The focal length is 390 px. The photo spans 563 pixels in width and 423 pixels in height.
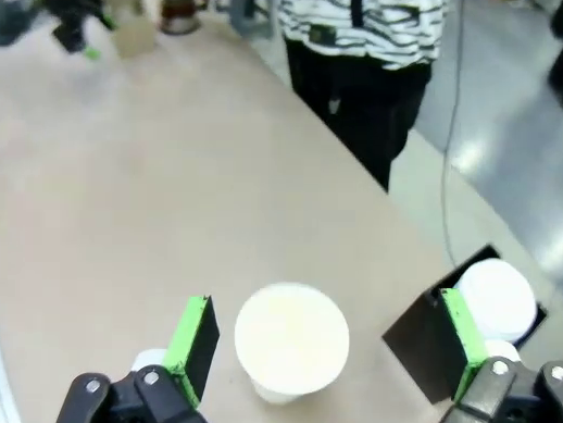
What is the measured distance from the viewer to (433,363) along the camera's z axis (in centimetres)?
38.4

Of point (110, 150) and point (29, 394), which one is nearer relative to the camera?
point (29, 394)

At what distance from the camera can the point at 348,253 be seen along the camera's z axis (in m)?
0.54

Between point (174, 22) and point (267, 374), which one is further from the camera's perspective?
point (174, 22)

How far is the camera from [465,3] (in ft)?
11.55

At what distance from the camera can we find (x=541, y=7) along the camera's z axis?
3810 millimetres

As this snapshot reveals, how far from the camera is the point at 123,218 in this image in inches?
21.54

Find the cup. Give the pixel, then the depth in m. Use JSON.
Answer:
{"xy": [290, 339], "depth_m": 0.315}

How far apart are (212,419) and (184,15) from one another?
0.82 metres

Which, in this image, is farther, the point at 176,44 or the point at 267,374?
the point at 176,44

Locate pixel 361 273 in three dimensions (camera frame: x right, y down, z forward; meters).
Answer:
(0.108, 0.085, 0.526)

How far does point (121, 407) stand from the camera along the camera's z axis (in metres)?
0.09

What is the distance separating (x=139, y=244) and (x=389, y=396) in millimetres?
381

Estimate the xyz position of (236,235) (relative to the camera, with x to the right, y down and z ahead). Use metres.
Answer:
(-0.063, 0.033, 0.547)

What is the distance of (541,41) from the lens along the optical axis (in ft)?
10.86

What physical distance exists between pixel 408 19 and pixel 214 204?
1.368 ft

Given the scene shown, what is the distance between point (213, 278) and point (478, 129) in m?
2.27

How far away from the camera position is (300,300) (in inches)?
12.95
